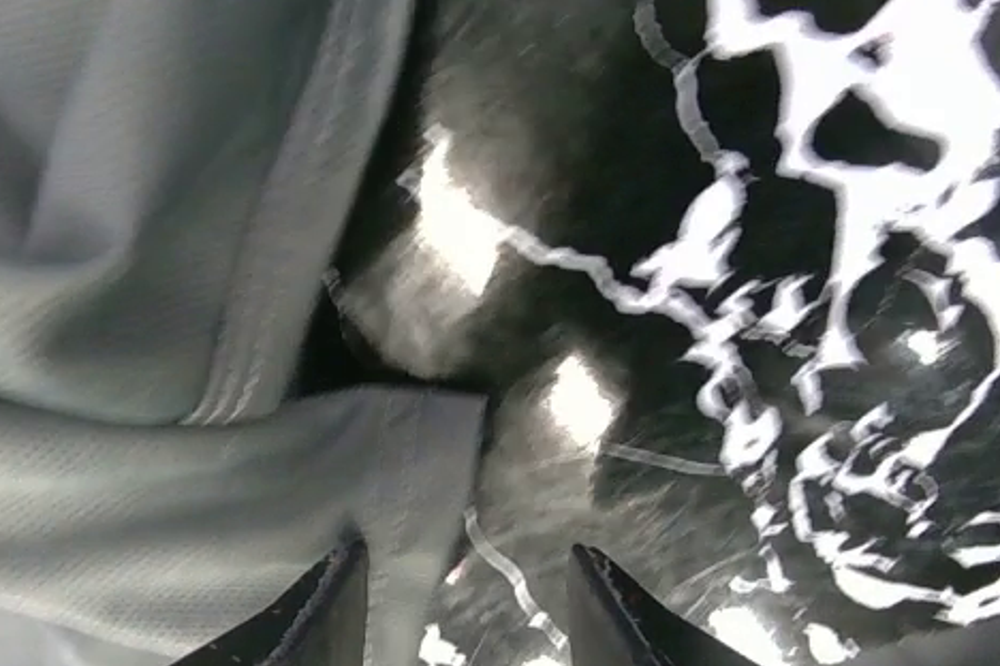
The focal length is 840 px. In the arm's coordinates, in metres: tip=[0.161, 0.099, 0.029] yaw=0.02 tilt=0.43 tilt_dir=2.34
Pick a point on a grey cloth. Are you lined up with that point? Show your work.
Grey cloth: pixel (73, 156)
Where the gripper would land: (495, 505)
Gap right in the image ≈ -0.044 m
Gap up in the image ≈ 0.073 m
Image right, in the arm's axes = (cos(yaw), sin(yaw)) = (cos(0.02), sin(0.02)) = (1.000, 0.020)
Image up, in the arm's axes = (-sin(yaw), cos(yaw)) = (-0.020, 1.000)
Move = gap right × image right + gap up × image up = -0.044 × (1.000, 0.020) + 0.073 × (-0.020, 1.000) = (-0.045, 0.072) m
Target = tip + move = (0.161, 0.099) + (-0.045, 0.072) = (0.116, 0.171) m
Distance to move = √((-0.045)² + 0.072²) = 0.085 m
Lined up (within 0.02 m)? 0.085 ≥ 0.02, so no
